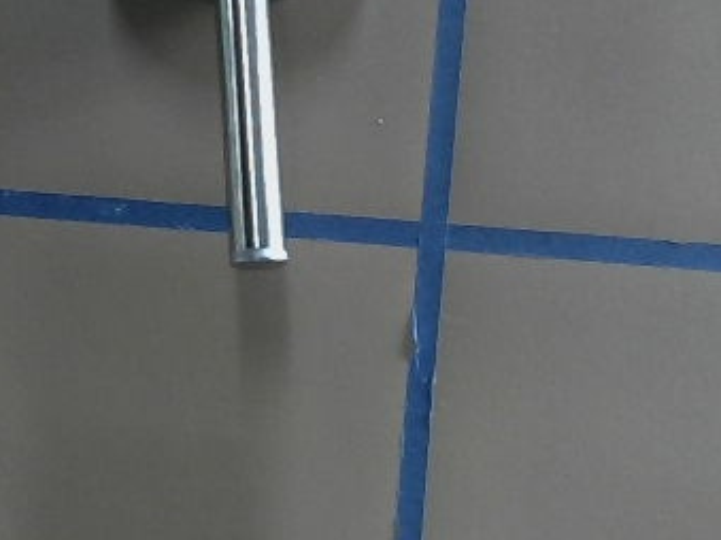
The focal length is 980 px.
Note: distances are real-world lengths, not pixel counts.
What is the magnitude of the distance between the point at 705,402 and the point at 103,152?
0.24 m

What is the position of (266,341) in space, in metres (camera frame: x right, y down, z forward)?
(-0.035, 0.027, 0.366)

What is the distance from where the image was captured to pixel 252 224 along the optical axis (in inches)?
12.27

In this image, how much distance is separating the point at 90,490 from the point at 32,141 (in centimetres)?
13.3

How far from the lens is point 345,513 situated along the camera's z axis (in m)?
0.36

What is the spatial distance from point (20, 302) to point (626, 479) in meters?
0.23

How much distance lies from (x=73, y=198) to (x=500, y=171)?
0.16 metres

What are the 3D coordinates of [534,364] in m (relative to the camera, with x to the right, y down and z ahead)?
(0.064, 0.035, 0.365)

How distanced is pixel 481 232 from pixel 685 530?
13.1cm

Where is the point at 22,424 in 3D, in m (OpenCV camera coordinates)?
(-0.127, 0.058, 0.364)

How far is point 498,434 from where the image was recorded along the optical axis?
0.36m

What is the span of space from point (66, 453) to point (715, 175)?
10.32 inches

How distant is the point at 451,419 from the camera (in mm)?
364

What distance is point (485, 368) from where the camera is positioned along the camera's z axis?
0.36 meters

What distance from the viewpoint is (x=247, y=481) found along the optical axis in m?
0.36

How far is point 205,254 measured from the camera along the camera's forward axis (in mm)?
367

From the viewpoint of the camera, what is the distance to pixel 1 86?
370mm

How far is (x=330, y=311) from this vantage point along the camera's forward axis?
1.201ft
